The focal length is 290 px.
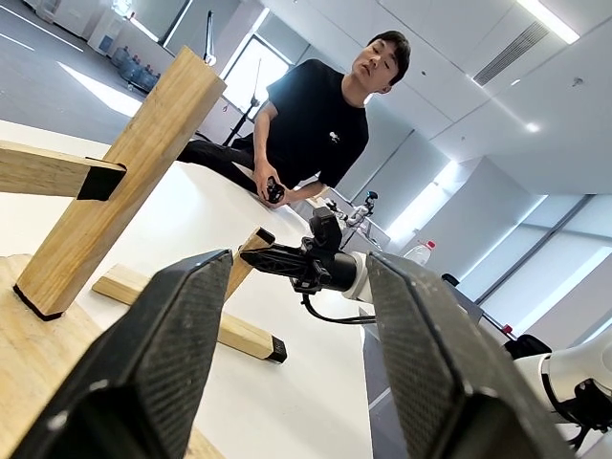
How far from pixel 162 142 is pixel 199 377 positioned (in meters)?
0.18

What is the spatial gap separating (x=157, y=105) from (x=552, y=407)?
1.577ft

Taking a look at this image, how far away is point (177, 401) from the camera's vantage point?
0.06m

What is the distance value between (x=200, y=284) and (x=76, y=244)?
186mm

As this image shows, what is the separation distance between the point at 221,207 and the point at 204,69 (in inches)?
23.75

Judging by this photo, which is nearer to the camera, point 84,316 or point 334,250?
point 84,316

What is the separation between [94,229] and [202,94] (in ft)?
0.40

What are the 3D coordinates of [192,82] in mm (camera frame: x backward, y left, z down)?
(-201, 78, -112)

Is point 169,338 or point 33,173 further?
point 33,173

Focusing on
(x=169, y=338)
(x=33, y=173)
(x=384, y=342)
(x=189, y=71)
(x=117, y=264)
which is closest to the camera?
(x=169, y=338)

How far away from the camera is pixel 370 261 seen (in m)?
0.10

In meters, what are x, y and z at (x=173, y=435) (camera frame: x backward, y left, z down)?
(-0.062, 0.028, 0.041)

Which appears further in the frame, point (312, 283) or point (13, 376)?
point (312, 283)

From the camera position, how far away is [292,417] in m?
0.33

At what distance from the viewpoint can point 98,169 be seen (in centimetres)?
18.4

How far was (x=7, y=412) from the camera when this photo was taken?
0.497ft

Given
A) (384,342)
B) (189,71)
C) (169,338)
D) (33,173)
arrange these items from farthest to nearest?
1. (189,71)
2. (33,173)
3. (384,342)
4. (169,338)

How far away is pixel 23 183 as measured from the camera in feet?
0.49

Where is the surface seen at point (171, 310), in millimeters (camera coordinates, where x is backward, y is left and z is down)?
(-63, 29, 14)

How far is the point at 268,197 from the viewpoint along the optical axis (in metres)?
1.14

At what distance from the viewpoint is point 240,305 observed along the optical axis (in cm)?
45.3

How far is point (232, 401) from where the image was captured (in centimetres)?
29.7

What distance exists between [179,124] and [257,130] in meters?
1.07
